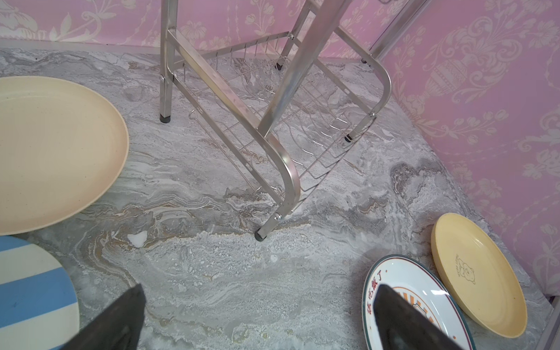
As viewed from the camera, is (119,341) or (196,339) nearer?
(119,341)

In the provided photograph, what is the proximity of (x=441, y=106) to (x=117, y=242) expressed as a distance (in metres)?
0.819

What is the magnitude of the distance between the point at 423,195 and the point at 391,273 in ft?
0.782

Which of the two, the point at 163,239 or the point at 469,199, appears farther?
the point at 469,199

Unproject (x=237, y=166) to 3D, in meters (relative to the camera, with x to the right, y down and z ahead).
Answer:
(-0.070, -0.014, 0.374)

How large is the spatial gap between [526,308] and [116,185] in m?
0.717

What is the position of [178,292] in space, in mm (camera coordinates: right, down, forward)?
(-118, 126, 270)

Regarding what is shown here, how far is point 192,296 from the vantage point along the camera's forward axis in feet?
0.901

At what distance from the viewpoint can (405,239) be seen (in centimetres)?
47.7

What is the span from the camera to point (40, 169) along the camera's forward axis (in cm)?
25.5

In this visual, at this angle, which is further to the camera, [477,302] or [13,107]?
[477,302]

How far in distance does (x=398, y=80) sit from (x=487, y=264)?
1.689ft

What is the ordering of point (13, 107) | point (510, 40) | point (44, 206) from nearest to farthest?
point (44, 206) → point (13, 107) → point (510, 40)

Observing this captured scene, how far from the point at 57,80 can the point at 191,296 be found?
1.038ft

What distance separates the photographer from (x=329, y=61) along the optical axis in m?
0.687

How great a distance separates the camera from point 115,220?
0.272 m

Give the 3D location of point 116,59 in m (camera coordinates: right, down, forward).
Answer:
(-0.282, -0.186, 0.375)

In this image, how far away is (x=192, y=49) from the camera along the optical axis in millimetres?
246

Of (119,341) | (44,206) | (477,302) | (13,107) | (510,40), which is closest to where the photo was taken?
(119,341)

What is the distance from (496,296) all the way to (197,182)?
593mm

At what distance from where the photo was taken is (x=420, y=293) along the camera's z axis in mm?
421

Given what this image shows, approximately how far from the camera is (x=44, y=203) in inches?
9.60

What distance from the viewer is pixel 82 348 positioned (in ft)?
0.196
